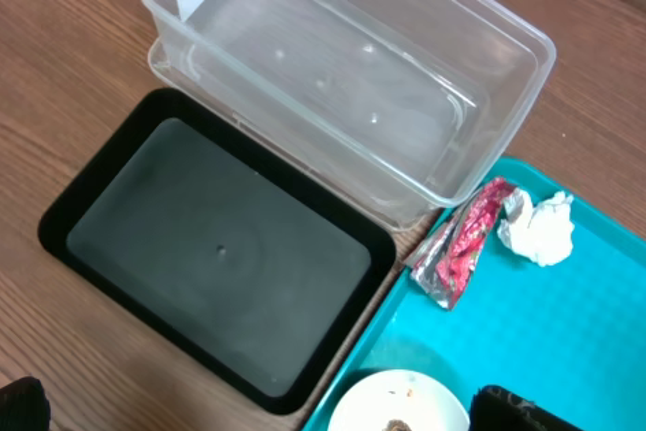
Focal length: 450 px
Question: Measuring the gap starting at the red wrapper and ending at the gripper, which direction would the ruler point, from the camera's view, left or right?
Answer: Left.

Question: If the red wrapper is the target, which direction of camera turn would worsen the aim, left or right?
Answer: Left.

